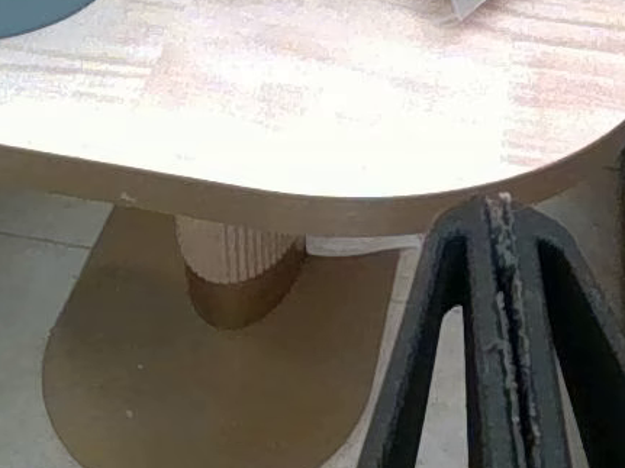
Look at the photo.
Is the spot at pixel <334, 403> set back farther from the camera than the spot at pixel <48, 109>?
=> yep
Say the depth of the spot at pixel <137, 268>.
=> 120.6 cm
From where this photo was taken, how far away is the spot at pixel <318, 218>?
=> 31.9 cm
